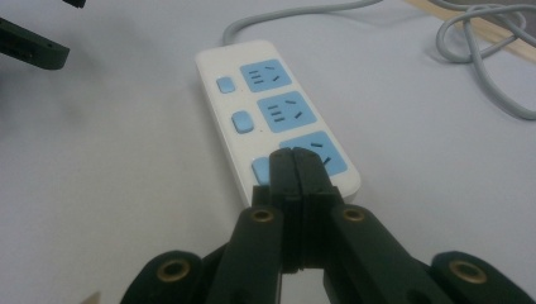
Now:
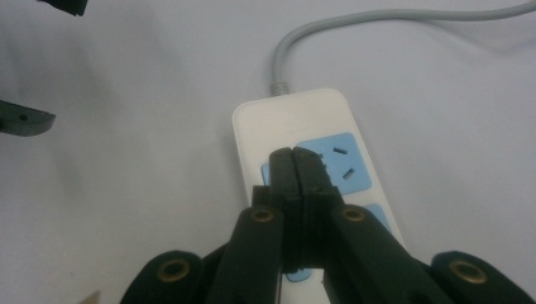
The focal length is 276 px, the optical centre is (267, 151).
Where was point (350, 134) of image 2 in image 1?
[277, 61]
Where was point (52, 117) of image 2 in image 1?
[67, 50]
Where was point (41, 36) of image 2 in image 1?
[47, 38]
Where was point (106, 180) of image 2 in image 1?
[102, 115]
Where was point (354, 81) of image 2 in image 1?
[284, 48]
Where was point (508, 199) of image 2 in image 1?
[397, 101]
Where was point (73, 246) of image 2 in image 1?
[78, 155]
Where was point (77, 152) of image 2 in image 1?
[79, 102]
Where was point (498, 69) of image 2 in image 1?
[383, 34]
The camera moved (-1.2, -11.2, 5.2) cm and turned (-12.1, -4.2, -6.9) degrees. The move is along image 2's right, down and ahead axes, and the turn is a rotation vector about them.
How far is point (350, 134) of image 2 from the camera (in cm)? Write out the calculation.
In image 1: (277, 61)
Lens distortion: small
With the camera's turn undone = (277, 61) rotated by (12.1, 4.2, 6.9) degrees = (315, -7)
Parallax in y = -7 - 134 = -141 px
Pixels from centre = -7 - 151 = -158 px
Depth = (focal length · move down - pixels from centre · move ahead) / parallax = (276 · (-11.2) - (-158) · 5.2) / (-141) = (-3091.2 - (-821.6)) / (-141) = -2269.6 / (-141) = 16.1 cm
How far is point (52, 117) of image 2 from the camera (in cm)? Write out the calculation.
In image 1: (67, 50)
Lens distortion: small
With the camera's turn undone = (67, 50) rotated by (12.1, 4.2, 6.9) degrees = (93, -40)
Parallax in y = -40 - 117 = -157 px
Pixels from centre = -40 - 151 = -191 px
Depth = (focal length · move down - pixels from centre · move ahead) / parallax = (276 · (-11.2) - (-191) · 5.2) / (-157) = (-3091.2 - (-993.2)) / (-157) = -2098 / (-157) = 13.4 cm
